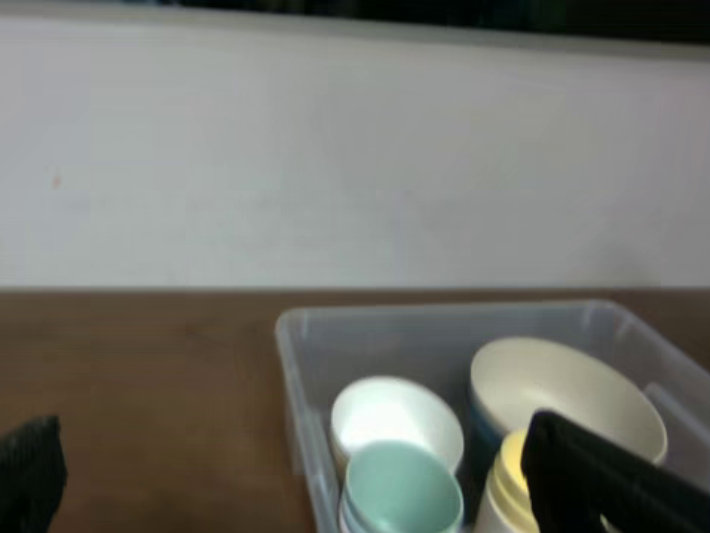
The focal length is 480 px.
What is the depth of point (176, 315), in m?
0.674
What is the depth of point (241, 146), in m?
0.633
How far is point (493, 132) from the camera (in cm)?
66.1
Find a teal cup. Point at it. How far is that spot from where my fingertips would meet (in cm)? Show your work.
Where the fingertips would meet: pixel (279, 438), depth ≈ 9.5 cm
Teal cup: pixel (401, 499), depth ≈ 34.7 cm
Forward = object depth − fingertip depth = 34.7 − 9.5 = 25.2 cm
Right of the fingertips ≈ 8.6 cm
Down from the fingertips ≈ 13.4 cm
Total distance = √(forward² + right² + down²) = √(25.2² + 8.6² + 13.4²) = 29.8 cm
